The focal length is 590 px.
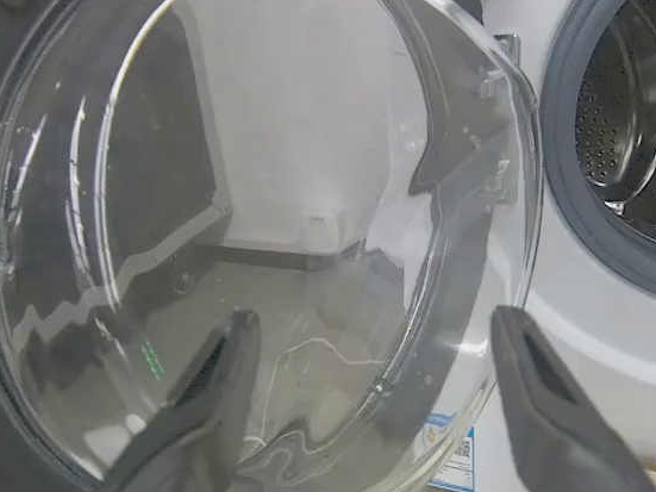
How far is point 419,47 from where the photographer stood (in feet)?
0.919

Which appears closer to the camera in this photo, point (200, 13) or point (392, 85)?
point (200, 13)

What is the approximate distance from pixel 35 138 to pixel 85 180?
21mm

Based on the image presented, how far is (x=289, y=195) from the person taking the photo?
0.855 ft

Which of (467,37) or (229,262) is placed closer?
(229,262)

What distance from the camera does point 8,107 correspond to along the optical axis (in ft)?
0.677

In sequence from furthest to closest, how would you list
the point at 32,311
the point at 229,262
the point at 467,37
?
1. the point at 467,37
2. the point at 229,262
3. the point at 32,311

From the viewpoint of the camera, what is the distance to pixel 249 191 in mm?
250

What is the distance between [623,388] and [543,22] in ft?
1.123

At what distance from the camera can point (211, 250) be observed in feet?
0.789

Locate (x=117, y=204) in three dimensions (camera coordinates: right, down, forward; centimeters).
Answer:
(-7.5, -1.4, 21.8)

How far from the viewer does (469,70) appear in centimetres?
28.5

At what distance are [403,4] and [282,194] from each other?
0.341 ft

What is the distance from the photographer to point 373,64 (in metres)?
0.275

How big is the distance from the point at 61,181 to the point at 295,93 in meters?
0.101

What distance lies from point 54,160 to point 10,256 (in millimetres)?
37

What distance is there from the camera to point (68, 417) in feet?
0.742

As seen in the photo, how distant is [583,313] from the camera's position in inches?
20.94

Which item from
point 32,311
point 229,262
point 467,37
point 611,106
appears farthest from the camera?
point 611,106

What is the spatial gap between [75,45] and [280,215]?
98mm

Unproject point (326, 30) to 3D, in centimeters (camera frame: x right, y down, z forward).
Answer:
(0.0, -9.3, 26.1)

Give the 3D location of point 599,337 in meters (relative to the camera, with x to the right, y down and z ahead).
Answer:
(0.261, 0.089, 0.532)
